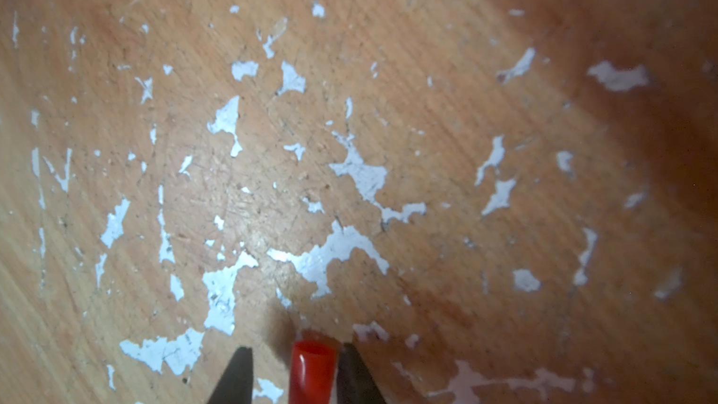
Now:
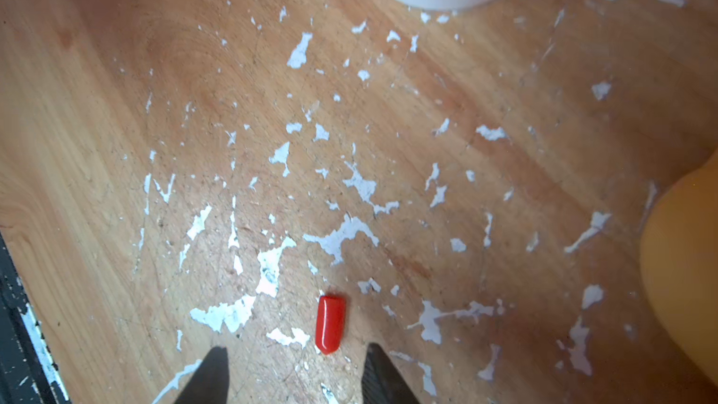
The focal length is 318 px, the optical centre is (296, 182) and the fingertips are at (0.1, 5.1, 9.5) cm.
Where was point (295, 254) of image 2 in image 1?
[257, 278]
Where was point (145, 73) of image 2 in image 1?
out of view
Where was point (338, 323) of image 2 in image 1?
[322, 389]
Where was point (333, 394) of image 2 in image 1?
out of view
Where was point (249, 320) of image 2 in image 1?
[198, 362]
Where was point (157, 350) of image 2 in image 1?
[86, 386]
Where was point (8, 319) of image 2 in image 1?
out of view
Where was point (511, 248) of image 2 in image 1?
[624, 291]
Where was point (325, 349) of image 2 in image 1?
out of view
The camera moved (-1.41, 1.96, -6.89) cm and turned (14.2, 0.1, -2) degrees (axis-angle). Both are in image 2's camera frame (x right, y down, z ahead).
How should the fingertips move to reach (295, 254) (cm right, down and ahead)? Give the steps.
In image 1: (257, 278)
Lens distortion: small
Without the rotation = (257, 278) rotated by (-14.2, -0.1, 2) degrees = (247, 371)
Shift in y = 371 − 254 = 117 px
Pixels from centre = 371 − 182 = 189 px
Depth = (focal length × move down − pixels from centre × move ahead) ÷ shift = (318 × 1.96 − 189 × (-6.89)) ÷ 117 = (623.28 − (-1302.21)) ÷ 117 = 1925.49 ÷ 117 = 16.5 cm
Right of the camera ≈ 0.0 cm
Down from the camera ≈ 3.5 cm
From the fingertips = (right, down, depth) − fingertips = (0.0, 3.5, 16.5) − (0.1, 5.1, 9.5) = (-0.1, -1.6, 7.0) cm
Between the fingers? no
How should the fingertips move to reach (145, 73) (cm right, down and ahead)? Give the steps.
In image 1: out of view, so can't triangulate
Depth by eye ≈ 20.4 cm
Right of the camera ≈ -9.7 cm
Down from the camera ≈ -6.5 cm
From the fingertips = (right, down, depth) − fingertips = (-9.7, -6.5, 20.4) − (0.1, 5.1, 9.5) = (-9.8, -11.6, 10.9) cm
Between the fingers? no
